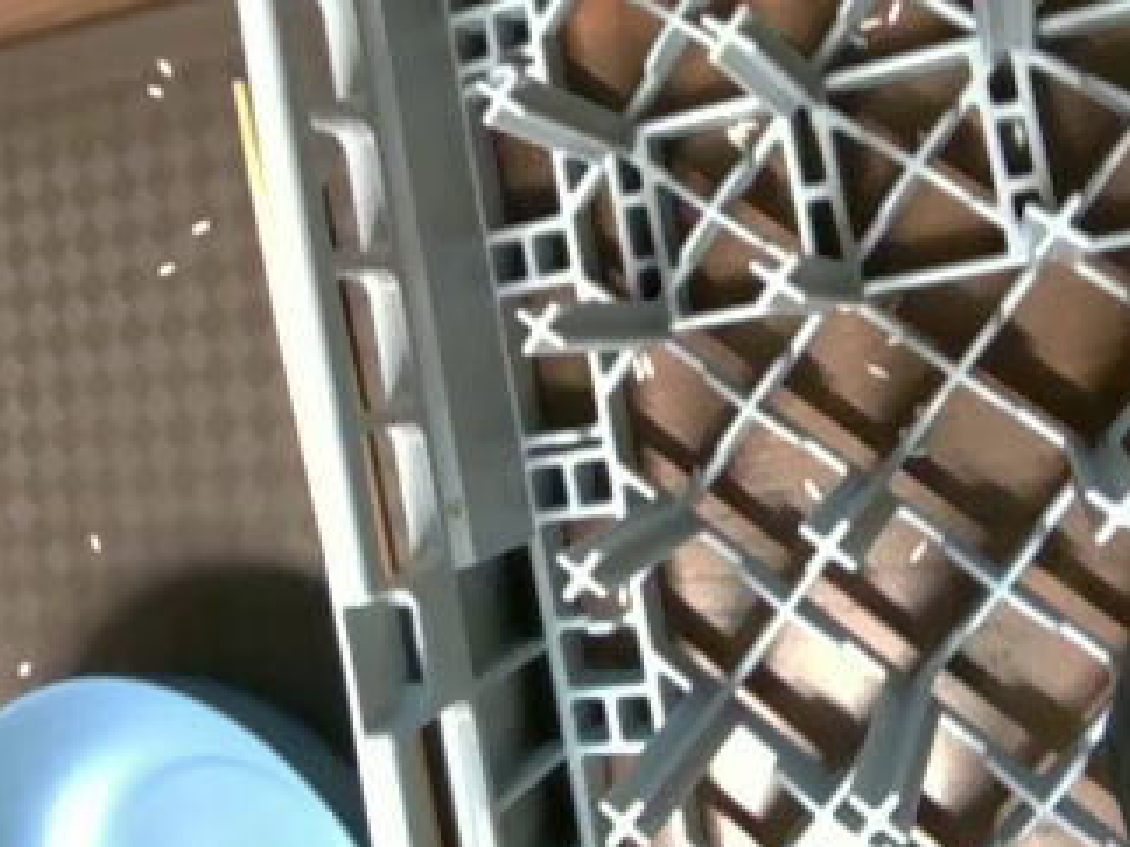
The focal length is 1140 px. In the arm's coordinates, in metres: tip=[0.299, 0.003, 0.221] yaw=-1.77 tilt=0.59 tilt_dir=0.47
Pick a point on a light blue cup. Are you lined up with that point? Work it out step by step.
Light blue cup: pixel (155, 841)
Where the gripper would land: (870, 468)
Gap right in the image: about -0.244 m
Gap up in the image: about -0.144 m
Image right, in the arm's axes = (cos(yaw), sin(yaw)) = (cos(-1.77), sin(-1.77)) = (-0.198, -0.980)
Image up, in the arm's axes = (-sin(yaw), cos(yaw)) = (0.980, -0.198)
Move = gap right * image right + gap up * image up = -0.244 * (-0.198, -0.980) + (-0.144) * (0.980, -0.198) = (-0.093, 0.268) m
New position = tip + move = (0.299, 0.003) + (-0.093, 0.268) = (0.206, 0.271) m
Length of the move = sqrt((-0.093)^2 + 0.268^2) = 0.284 m
Lined up (within 0.02 m)? 0.284 >= 0.02, so no
